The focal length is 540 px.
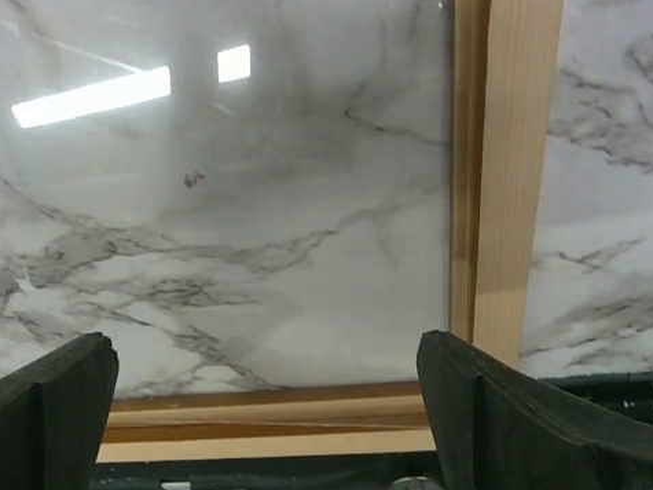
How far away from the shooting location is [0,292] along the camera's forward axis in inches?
7.61

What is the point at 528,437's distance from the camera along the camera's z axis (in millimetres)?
85

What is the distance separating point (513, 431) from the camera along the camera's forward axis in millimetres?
91

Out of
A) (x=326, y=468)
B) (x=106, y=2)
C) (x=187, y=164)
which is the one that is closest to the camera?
(x=106, y=2)

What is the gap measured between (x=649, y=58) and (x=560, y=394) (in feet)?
0.309

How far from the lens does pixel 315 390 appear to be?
0.222 metres

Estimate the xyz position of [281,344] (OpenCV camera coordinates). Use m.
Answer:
(-0.018, 0.039, 0.208)

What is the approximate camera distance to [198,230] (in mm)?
176

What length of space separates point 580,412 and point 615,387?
152 mm

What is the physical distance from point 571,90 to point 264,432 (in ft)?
0.529

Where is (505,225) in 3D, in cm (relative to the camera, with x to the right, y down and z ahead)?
(5.0, -0.5, 15.6)

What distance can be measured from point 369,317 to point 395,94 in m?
0.083

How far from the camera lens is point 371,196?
0.549 feet

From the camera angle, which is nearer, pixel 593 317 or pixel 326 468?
pixel 593 317

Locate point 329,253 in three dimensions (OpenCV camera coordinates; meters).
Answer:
(0.001, 0.003, 0.181)

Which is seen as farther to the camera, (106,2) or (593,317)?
(593,317)

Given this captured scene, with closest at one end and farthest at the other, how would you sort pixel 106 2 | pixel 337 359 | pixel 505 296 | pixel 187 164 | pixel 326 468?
pixel 106 2
pixel 187 164
pixel 505 296
pixel 337 359
pixel 326 468

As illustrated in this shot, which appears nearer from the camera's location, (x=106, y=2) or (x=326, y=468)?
(x=106, y=2)

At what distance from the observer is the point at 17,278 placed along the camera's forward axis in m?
0.189

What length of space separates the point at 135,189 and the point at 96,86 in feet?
0.109

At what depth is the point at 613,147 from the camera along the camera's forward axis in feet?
0.517

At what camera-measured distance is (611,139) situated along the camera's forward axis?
0.156 metres

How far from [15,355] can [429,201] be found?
7.04 inches
